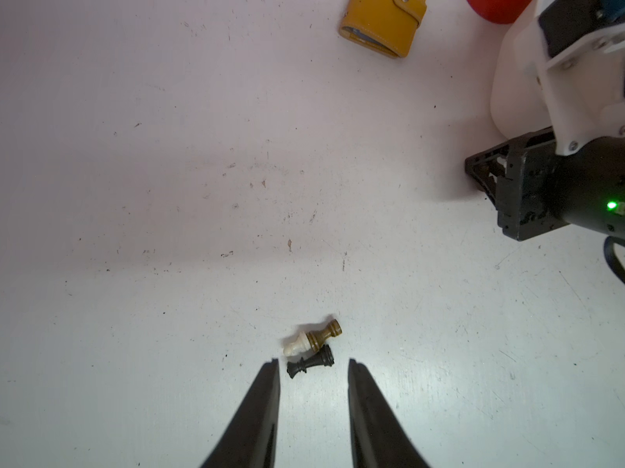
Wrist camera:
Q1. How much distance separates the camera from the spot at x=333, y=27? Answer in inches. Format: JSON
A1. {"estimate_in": 11.3}

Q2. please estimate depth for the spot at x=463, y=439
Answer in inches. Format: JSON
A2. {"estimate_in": 9.9}

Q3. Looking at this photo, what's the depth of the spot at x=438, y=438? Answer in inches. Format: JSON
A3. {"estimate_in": 9.8}

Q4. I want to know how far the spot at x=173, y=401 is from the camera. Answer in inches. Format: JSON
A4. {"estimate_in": 9.0}

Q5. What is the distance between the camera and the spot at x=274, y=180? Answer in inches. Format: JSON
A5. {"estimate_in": 10.2}

